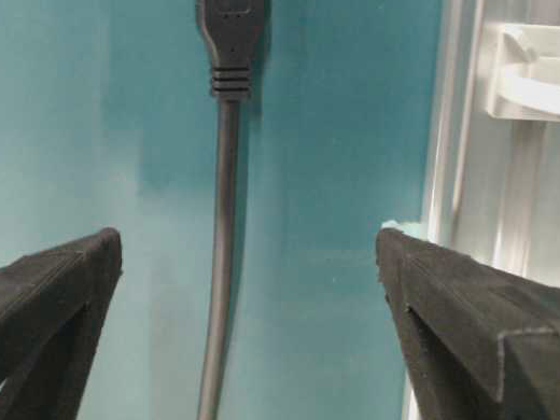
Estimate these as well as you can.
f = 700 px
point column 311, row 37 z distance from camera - 17.8 cm.
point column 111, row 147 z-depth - 18.6 cm.
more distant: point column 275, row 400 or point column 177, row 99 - Point column 275, row 400.
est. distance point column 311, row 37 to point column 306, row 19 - 0.4 cm.
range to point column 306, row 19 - 17.7 cm.
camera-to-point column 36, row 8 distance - 17.3 cm.
